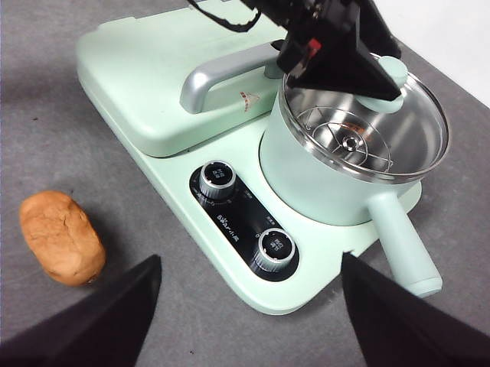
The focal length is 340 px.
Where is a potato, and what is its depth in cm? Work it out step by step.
Location: (58, 232)
Edge pixels: (36, 193), (86, 282)
Apparent size = sqrt((86 - 36)**2 + (282 - 193)**2) = 102 px
Physical size ~ 9.1 cm
Depth = focal length * physical size / apparent size = 340 * 9.1 / 102 = 30.3 cm
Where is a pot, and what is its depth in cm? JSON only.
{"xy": [341, 160], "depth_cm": 26.9}
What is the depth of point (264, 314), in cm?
33.5
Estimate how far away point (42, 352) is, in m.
0.068
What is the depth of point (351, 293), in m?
0.110
